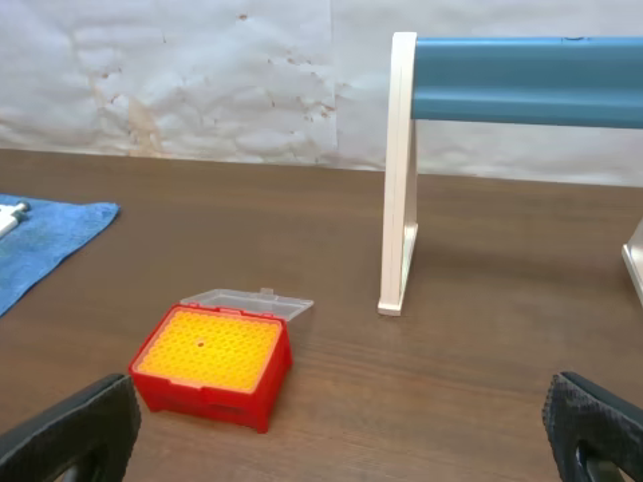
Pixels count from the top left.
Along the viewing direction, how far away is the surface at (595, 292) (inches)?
19.3 in
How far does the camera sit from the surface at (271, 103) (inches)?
30.0 in
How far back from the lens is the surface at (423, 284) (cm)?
53.0 cm
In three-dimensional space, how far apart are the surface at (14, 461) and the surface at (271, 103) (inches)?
29.5 in
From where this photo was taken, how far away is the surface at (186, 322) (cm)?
43.3 cm
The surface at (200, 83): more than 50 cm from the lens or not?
yes
